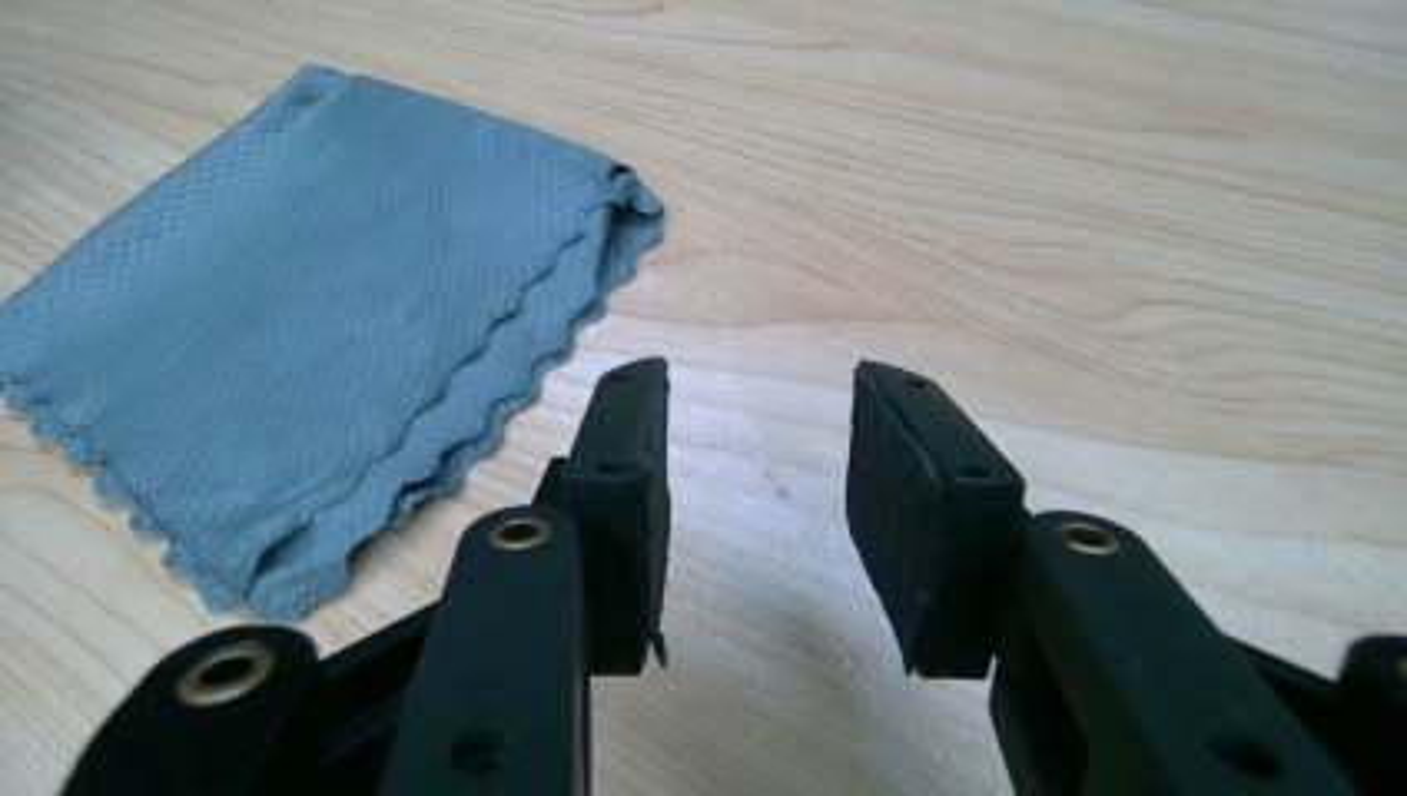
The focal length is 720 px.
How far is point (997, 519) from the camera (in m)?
0.069
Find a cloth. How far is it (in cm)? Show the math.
Position in the image: (287, 339)
Edges: (116, 496), (527, 130)
Apparent span = √((527 - 116)² + (496 - 130)²) = 550 px
Physical span ≈ 13.0 cm
Depth = focal length · physical span / apparent span = 720 · 13.0 / 550 = 17.0 cm
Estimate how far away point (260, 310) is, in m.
0.177
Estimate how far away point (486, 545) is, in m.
0.068
